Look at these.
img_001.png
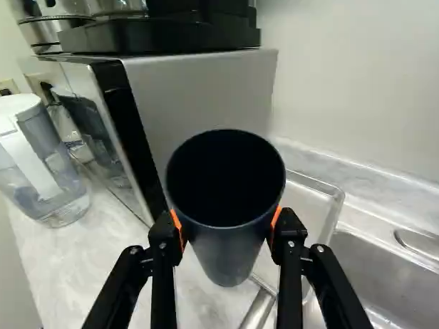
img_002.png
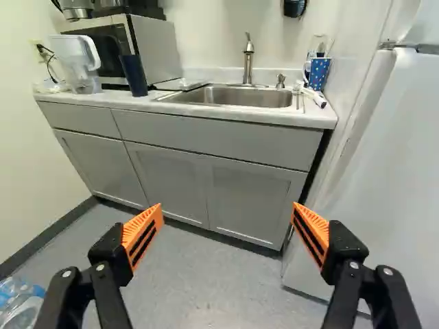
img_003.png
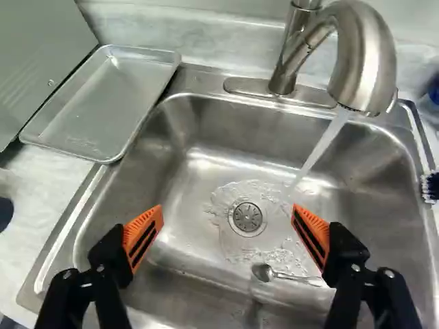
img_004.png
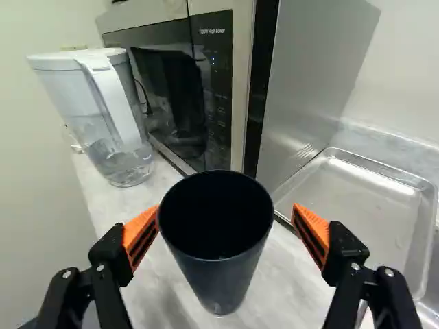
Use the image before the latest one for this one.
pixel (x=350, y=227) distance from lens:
40.9 cm.
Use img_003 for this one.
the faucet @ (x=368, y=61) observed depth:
12.6 cm.
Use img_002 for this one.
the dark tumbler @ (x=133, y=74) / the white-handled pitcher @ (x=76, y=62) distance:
30.0 cm.
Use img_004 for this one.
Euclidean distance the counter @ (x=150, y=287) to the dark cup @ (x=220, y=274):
17.7 cm.
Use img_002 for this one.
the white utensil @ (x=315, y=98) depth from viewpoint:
62.0 cm.
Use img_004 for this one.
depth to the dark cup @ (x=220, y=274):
10.8 cm.
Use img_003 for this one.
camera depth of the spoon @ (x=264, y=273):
40.5 cm.
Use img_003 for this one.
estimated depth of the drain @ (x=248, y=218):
46.6 cm.
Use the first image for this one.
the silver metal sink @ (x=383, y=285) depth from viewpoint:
33.8 cm.
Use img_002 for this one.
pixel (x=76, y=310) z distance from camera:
9.5 cm.
